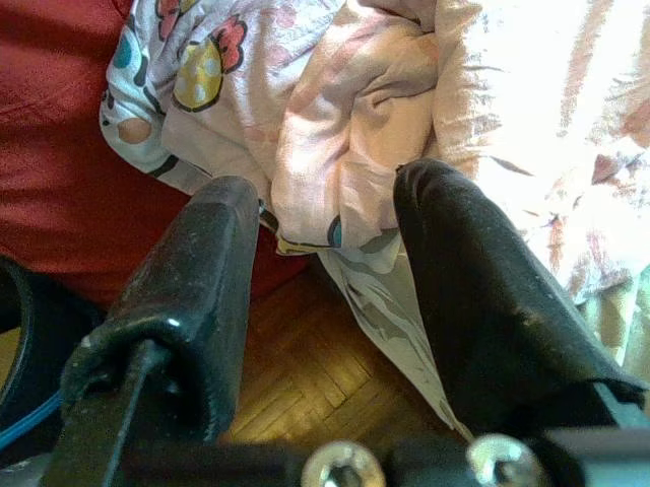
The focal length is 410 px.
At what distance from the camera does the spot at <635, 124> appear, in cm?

Looks like 21.4 centimetres.

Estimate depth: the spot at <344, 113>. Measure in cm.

Maybe 26.5 centimetres.

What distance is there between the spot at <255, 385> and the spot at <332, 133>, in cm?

Around 51.7 centimetres.

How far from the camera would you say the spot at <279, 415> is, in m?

I'd estimate 0.636 metres.

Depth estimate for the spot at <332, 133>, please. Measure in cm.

Estimated at 26.5 centimetres.

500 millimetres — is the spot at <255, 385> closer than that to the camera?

No

